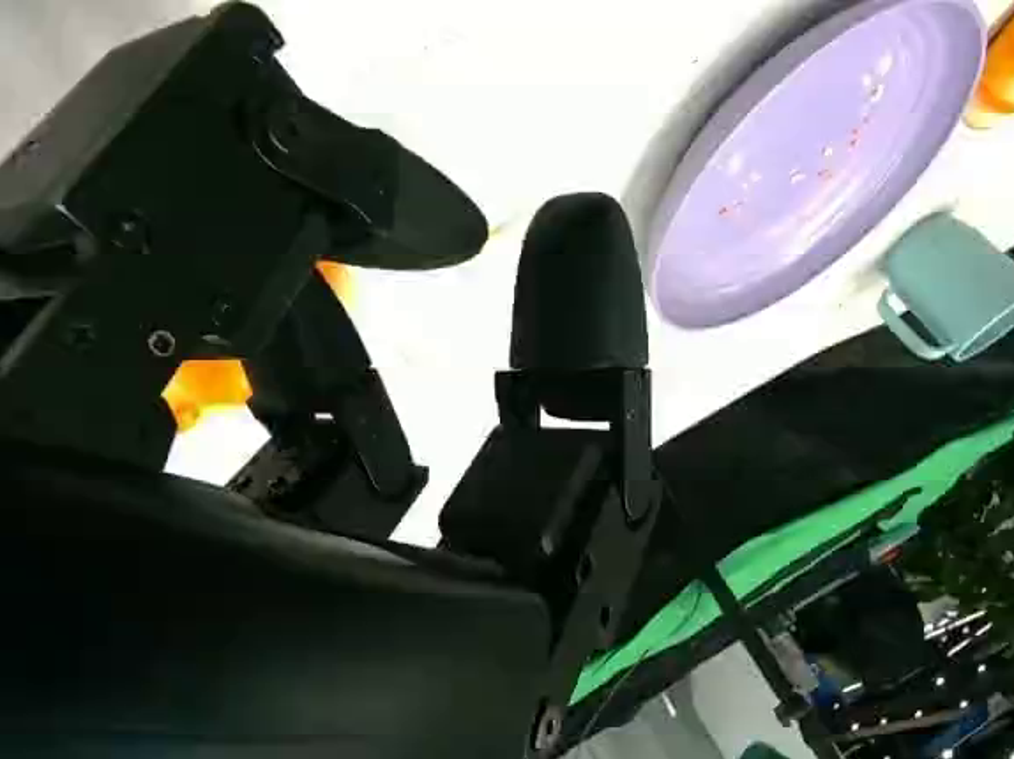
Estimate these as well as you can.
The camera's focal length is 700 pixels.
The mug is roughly 4.5 inches across.
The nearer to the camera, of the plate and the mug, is the plate.
